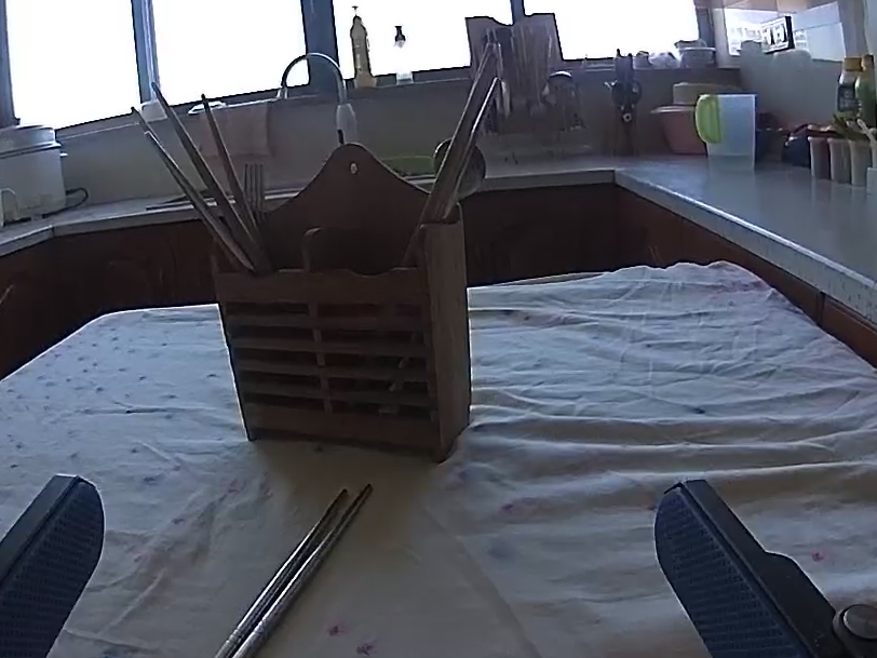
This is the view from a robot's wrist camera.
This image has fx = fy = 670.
From this vantage point, how far off is the slatted wooden utensil holder? A rough figure will do.
Answer:
approximately 16 inches
Before I do anything, I need to know how wide the slatted wooden utensil holder is. A rough figure will do.
Answer:
approximately 6 inches
